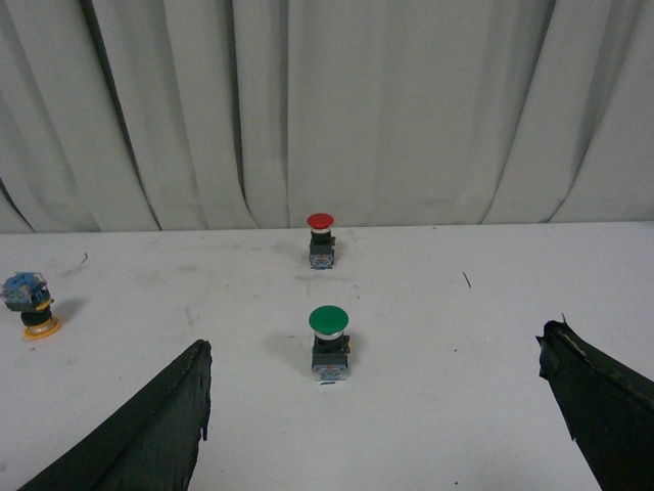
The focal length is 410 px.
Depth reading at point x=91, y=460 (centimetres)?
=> 6 cm.
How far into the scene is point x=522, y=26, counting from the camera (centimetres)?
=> 52 cm.
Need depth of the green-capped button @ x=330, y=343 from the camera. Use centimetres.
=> 39 cm.
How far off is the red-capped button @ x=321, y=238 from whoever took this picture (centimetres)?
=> 58 cm.
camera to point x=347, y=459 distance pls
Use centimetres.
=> 35 cm.
